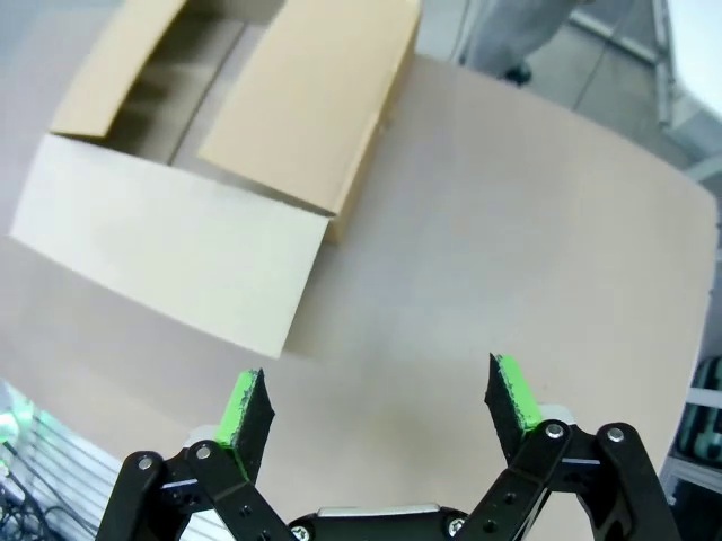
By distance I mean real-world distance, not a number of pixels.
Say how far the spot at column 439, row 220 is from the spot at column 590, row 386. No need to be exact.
About 0.25 m apart.
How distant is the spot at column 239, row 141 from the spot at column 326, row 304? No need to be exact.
The distance is about 0.19 m.
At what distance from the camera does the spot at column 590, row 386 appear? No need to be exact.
0.40 m or so.
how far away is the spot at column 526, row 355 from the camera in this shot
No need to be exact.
About 0.41 m from the camera.
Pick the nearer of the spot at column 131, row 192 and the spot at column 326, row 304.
The spot at column 131, row 192 is in front.
